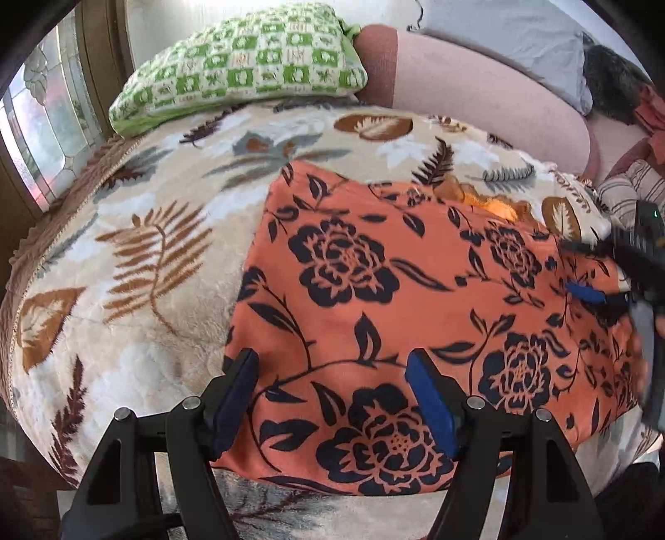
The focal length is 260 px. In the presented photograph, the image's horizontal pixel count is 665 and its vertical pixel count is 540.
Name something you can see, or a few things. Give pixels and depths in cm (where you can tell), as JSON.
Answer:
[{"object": "leaf-patterned blanket", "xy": [137, 258], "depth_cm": 19.6}, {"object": "green checked pillow", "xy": [245, 71]}, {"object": "orange floral garment", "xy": [374, 299], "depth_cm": 16.4}, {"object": "pink bolster", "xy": [486, 96], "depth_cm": 38.9}]

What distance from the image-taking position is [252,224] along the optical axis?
0.225 metres

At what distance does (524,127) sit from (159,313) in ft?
2.564

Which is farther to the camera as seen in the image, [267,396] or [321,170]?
[321,170]

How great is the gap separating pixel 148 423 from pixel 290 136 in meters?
0.372

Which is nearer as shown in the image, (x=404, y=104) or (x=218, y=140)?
(x=218, y=140)

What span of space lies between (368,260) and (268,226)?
0.255 feet

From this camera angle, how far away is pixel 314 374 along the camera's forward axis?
0.132m

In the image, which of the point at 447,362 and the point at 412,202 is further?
the point at 412,202

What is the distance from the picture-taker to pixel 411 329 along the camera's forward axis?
152mm

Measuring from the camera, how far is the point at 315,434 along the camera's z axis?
0.379 ft

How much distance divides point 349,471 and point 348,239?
157 millimetres

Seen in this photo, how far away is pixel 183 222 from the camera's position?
0.731ft

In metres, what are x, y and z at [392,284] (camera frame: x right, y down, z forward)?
(0.042, 0.000, 0.173)

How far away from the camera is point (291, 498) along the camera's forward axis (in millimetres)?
112

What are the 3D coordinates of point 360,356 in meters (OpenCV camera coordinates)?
(0.017, 0.041, 0.141)

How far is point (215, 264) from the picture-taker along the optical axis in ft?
0.646

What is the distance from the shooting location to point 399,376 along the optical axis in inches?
5.30
